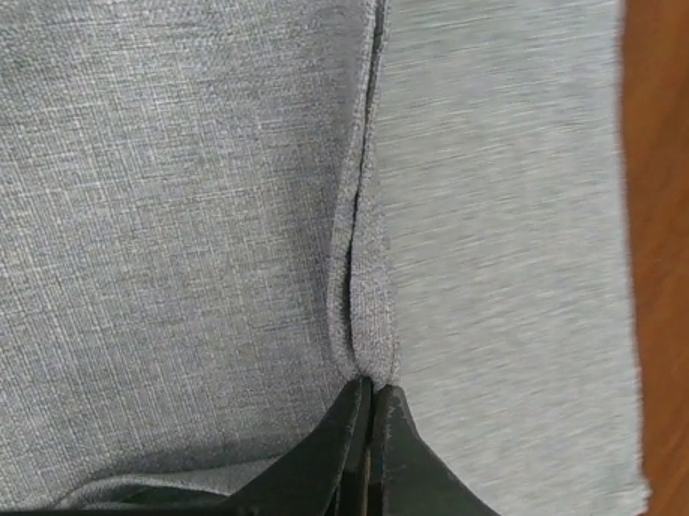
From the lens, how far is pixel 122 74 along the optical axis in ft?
0.474

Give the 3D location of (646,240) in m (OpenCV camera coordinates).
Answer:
(0.105, -0.006, 0.195)

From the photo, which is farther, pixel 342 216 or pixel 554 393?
pixel 554 393

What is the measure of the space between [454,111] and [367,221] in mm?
41

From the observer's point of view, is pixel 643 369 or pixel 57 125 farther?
pixel 643 369

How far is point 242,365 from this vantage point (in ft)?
0.541

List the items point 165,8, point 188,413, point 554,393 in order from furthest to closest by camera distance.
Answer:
point 554,393
point 188,413
point 165,8

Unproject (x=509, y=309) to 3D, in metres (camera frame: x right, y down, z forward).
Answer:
(0.054, 0.017, 0.185)

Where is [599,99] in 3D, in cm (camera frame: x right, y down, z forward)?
(7.9, -4.9, 17.8)

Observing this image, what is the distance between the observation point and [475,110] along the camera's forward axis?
169mm

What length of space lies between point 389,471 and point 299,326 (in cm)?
8.3

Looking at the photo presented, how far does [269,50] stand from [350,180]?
3.8cm

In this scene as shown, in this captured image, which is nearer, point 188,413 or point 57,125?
point 57,125

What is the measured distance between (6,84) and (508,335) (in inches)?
5.93

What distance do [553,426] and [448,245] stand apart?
8.2cm

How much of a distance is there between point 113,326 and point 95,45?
0.221ft

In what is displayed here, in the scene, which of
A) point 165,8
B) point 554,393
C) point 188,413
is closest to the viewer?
point 165,8

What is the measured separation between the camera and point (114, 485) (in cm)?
16.3

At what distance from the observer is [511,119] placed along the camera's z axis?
172mm

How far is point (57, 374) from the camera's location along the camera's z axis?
15.6cm

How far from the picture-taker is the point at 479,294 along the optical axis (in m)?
0.181

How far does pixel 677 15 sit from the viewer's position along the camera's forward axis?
0.179m

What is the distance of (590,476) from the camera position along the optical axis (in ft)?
0.697
